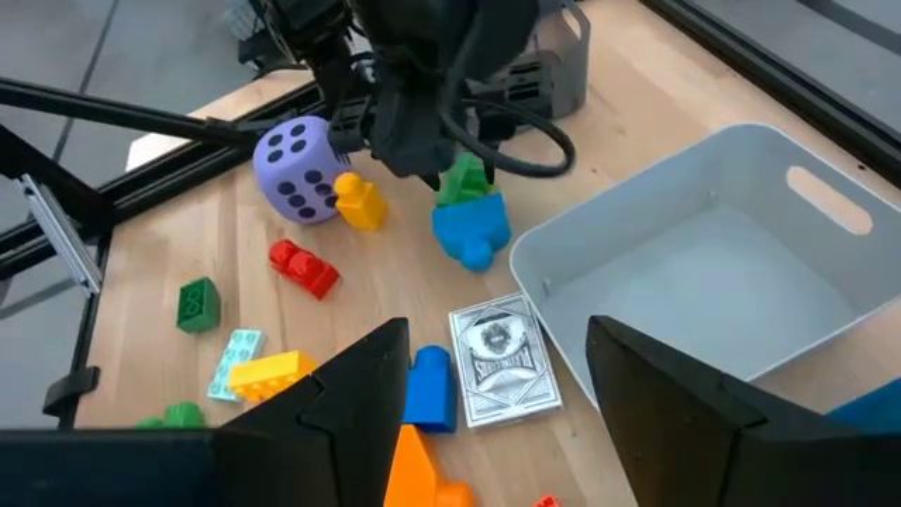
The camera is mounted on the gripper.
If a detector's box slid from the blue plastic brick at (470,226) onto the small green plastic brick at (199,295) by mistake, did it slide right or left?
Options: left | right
left
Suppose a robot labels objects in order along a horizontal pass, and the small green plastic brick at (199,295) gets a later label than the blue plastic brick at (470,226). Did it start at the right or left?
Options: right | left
right
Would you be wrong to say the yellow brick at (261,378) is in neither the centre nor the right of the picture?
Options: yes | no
no
